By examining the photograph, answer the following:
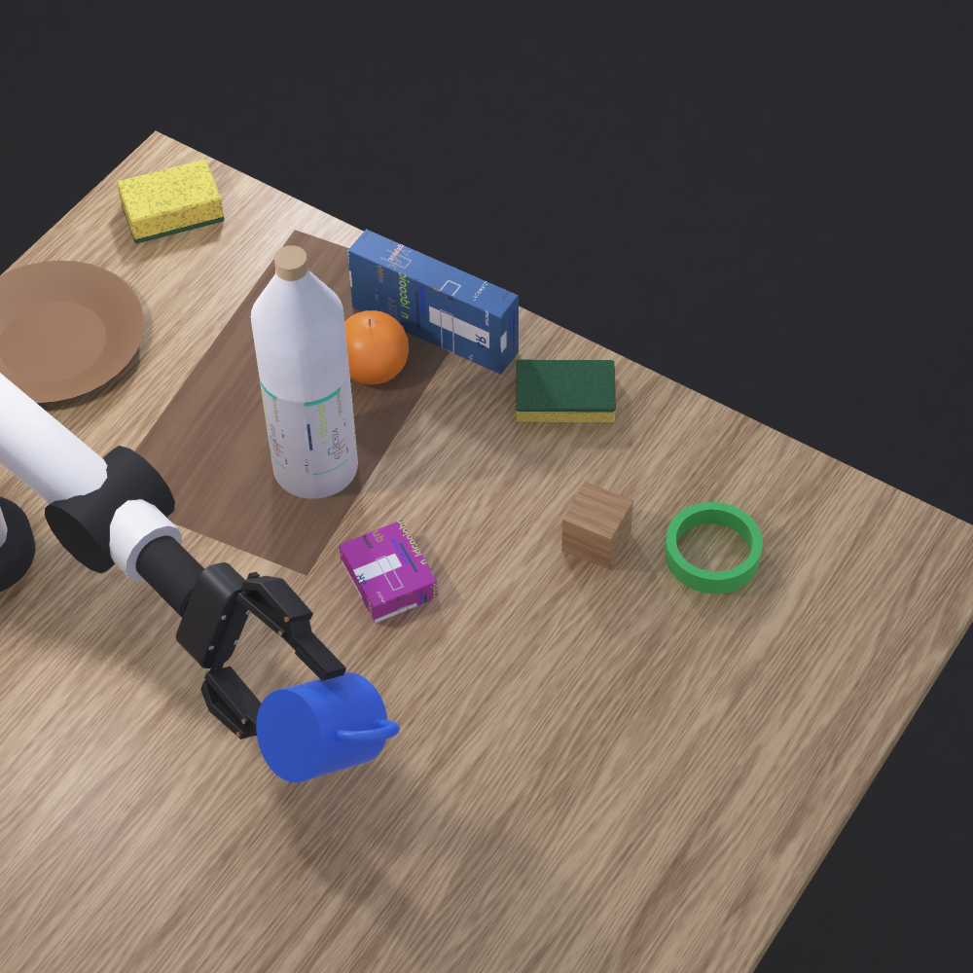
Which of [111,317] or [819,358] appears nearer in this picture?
[111,317]

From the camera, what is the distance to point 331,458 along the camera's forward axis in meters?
2.146

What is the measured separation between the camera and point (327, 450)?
213.4 cm

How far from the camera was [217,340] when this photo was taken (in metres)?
2.321

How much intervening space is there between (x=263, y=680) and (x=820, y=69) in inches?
76.88

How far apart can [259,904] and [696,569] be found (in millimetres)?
535

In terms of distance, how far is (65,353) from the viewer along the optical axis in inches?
90.80

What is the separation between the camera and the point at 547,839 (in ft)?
6.408

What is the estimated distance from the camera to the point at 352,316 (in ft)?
7.395

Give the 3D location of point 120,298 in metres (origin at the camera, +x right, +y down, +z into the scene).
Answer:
(-0.399, -0.205, 2.337)

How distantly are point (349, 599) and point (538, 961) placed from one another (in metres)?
0.424

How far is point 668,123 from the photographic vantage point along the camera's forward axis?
353.9 cm

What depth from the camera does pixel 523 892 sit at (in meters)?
1.921

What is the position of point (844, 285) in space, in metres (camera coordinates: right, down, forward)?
(0.553, -0.311, 3.317)

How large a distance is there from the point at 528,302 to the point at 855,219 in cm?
54.8

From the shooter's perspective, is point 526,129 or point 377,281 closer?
point 377,281

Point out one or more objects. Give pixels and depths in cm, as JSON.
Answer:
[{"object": "sponge", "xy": [565, 391], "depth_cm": 224.1}, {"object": "bottle", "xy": [305, 379], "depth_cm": 204.0}]
